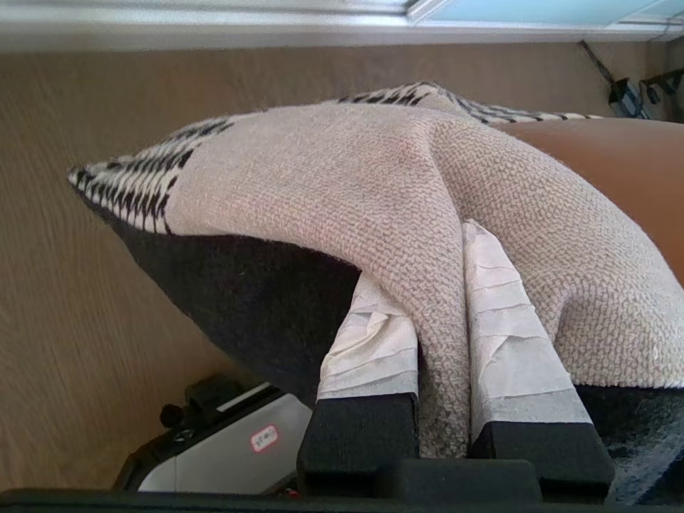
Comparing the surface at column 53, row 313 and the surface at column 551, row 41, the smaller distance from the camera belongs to the surface at column 53, row 313.
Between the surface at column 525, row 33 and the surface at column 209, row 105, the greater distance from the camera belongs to the surface at column 525, row 33.
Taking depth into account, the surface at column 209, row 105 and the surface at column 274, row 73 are 0.138 metres apart.
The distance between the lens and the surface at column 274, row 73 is 0.839 metres.
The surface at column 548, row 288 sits 0.118 metres from the camera.
